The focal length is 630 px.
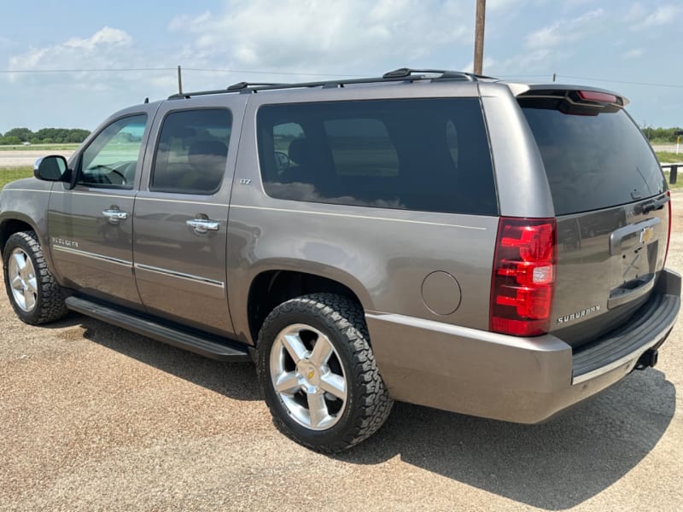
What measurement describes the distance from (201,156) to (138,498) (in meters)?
2.02

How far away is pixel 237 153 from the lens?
3.67 m

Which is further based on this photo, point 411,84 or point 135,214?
point 135,214

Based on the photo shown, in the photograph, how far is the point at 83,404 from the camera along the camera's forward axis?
3.89m

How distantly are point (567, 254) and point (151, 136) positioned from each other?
2.88 m

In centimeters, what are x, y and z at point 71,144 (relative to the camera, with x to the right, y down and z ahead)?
(-2776, -1144, 6444)

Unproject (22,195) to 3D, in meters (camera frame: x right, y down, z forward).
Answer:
(-2.67, -0.50, 5.25)

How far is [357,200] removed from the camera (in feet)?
10.2

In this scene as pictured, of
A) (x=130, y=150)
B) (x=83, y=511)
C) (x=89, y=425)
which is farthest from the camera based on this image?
(x=130, y=150)

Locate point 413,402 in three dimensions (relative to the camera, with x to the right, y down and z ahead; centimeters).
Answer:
(35, 70, 301)

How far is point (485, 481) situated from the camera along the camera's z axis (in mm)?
3055

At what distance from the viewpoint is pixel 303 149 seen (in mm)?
3445

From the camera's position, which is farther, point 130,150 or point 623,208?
point 130,150

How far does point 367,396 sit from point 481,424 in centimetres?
97

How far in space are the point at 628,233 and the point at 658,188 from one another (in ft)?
2.38

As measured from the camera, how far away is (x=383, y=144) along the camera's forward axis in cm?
306

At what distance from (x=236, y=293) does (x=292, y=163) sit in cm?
81

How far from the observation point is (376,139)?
3098mm

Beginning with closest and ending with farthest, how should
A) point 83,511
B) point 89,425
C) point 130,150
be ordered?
point 83,511 → point 89,425 → point 130,150

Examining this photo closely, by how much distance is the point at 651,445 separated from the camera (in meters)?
3.40

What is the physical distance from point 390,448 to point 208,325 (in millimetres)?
1376

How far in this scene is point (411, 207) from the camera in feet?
9.44
